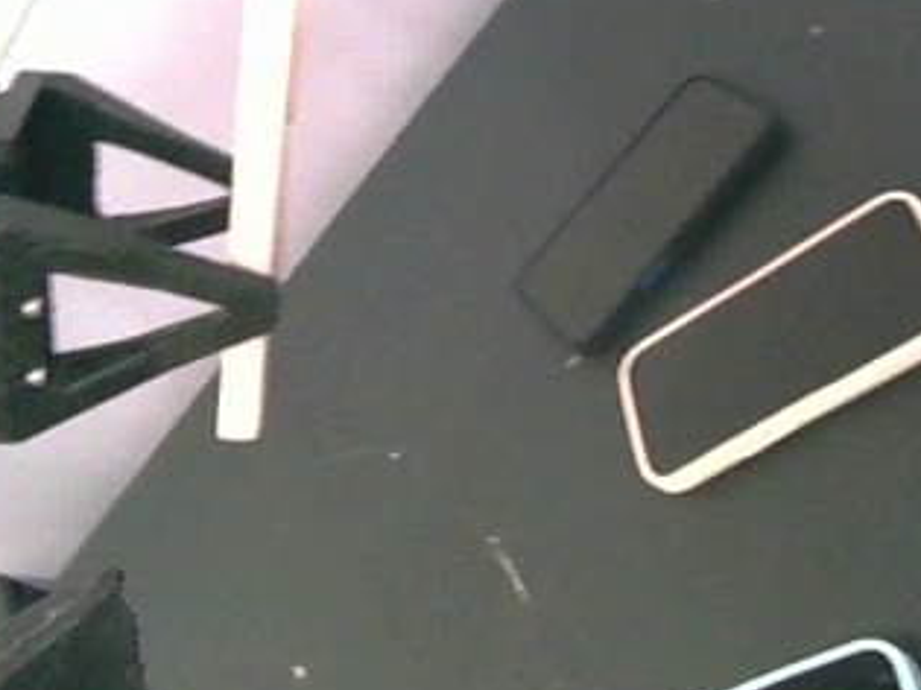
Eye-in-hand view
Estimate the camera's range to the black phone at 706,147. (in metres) around 0.559 m
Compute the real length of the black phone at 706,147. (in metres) around 0.147 m
